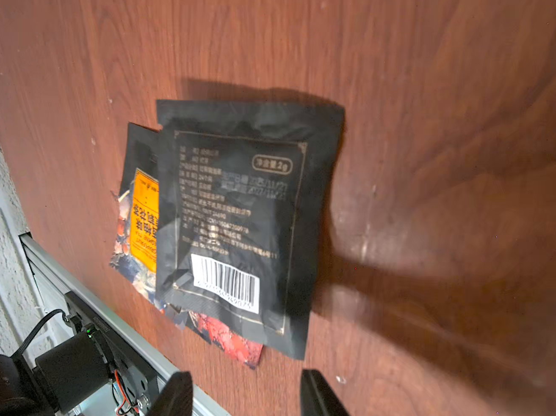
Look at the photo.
The TCP reaches the black tea bag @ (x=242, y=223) after a tool-frame translation of 0 cm left, 4 cm up and 4 cm forward.
